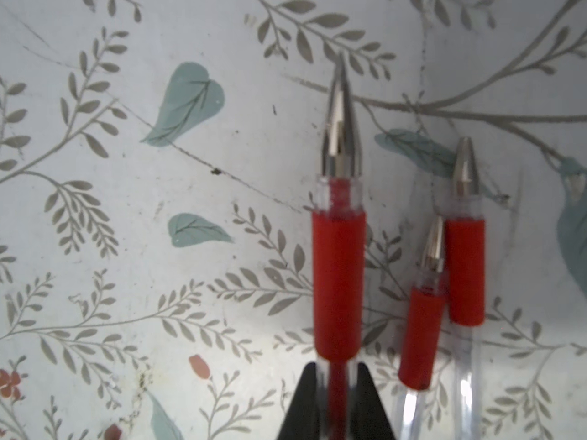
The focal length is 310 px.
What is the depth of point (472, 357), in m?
0.101
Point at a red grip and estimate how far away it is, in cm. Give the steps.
Position in the image: (464, 232)
Edges: (465, 218), (465, 325)
Size in the image = 325 − 218 = 107 px
Physical size ≈ 3.0 cm
Depth = focal length × physical size ÷ size in the image = 310 × 3.0 ÷ 107 = 8.7 cm
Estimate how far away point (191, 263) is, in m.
0.108
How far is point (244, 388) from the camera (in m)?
0.113
